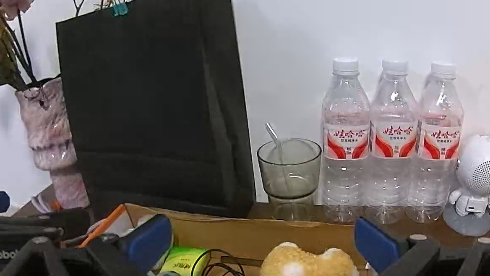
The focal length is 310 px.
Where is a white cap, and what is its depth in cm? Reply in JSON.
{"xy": [343, 66], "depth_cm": 35.4}
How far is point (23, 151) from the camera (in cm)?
64.1
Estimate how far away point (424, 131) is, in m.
0.350
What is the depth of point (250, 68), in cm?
42.0
